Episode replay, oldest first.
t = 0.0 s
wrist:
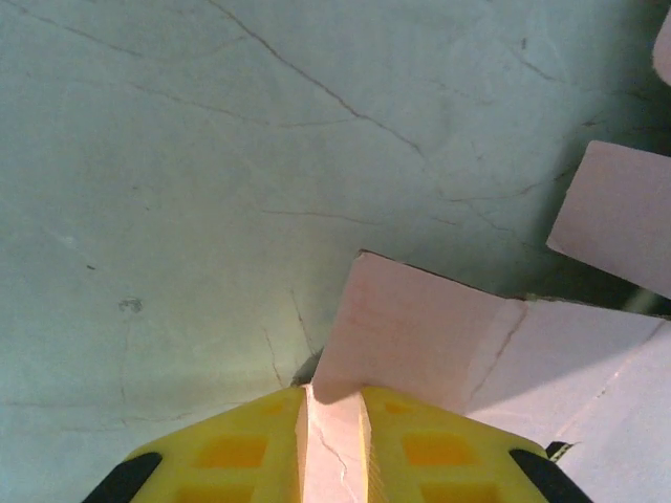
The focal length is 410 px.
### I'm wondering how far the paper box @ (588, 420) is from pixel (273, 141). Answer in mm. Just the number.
95

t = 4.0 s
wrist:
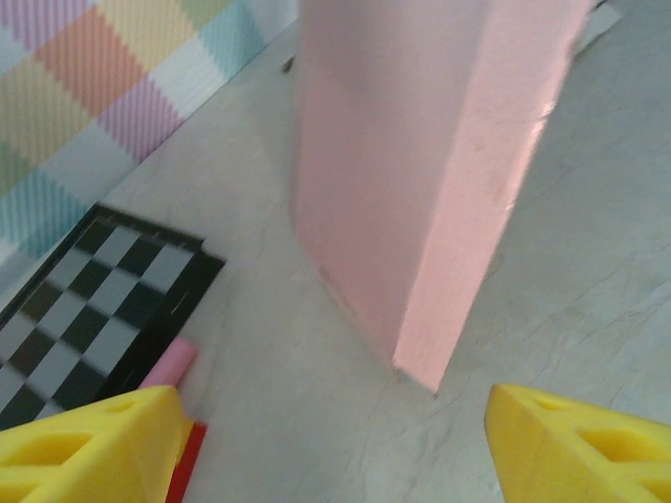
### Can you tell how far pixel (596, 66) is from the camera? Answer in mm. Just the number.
399

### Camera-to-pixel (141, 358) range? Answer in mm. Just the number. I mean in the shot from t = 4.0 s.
348

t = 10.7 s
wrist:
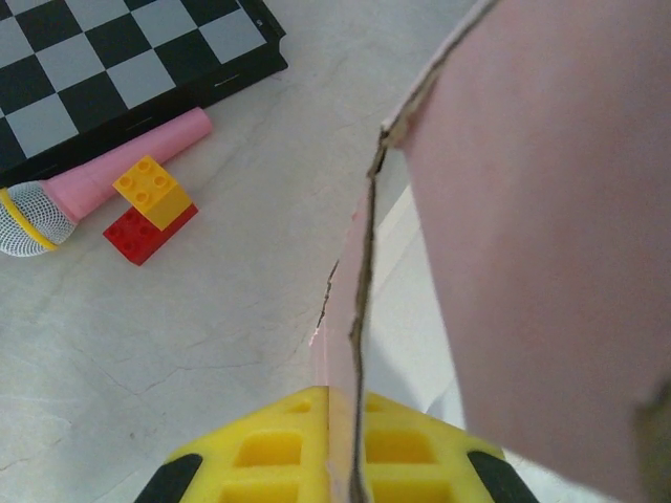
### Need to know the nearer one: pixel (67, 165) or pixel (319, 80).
pixel (67, 165)

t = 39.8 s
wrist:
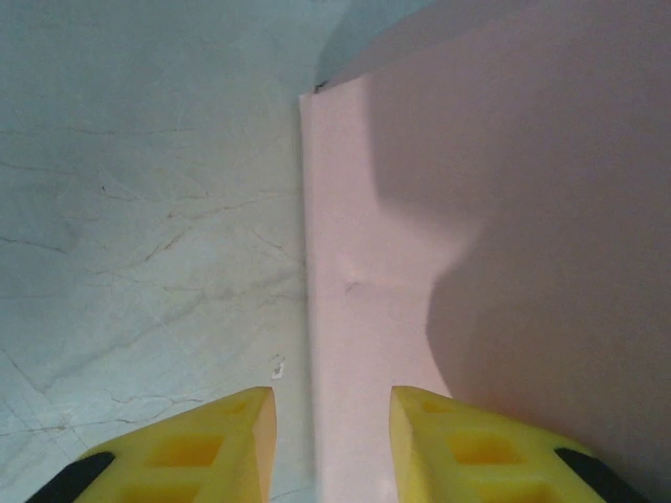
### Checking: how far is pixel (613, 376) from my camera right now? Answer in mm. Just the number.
63

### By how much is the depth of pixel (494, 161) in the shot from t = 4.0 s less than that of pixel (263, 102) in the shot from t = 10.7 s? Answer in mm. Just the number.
217

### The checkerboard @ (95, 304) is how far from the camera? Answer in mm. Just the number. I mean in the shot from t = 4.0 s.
378

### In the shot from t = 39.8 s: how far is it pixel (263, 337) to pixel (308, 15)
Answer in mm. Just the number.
144

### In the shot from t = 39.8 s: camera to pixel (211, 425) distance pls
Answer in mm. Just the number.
72

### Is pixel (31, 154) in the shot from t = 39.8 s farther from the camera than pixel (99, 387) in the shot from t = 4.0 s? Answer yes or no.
No

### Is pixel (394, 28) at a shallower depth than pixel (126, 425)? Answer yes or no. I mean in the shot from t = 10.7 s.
No

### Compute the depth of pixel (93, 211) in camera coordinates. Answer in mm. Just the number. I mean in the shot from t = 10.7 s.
329

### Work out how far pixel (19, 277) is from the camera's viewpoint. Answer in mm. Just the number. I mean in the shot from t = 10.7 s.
314

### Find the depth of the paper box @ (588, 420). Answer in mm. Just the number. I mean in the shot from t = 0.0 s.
95

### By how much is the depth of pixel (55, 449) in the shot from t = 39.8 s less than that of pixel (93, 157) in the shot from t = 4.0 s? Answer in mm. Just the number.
366

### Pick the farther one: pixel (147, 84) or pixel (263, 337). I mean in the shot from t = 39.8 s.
pixel (263, 337)

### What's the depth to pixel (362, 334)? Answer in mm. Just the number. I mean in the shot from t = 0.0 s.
87

